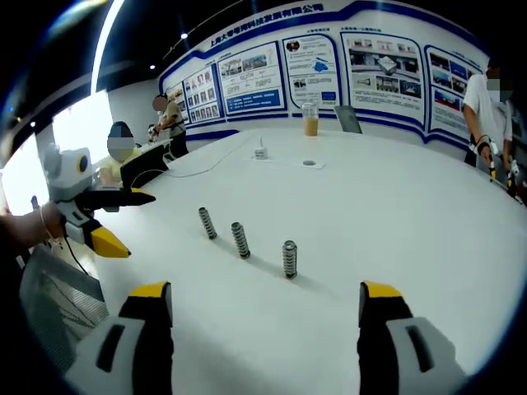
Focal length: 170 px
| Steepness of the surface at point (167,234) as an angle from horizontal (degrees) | 0 |
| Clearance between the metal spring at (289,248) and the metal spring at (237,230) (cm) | 6.1 |
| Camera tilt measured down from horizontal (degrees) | 31 |
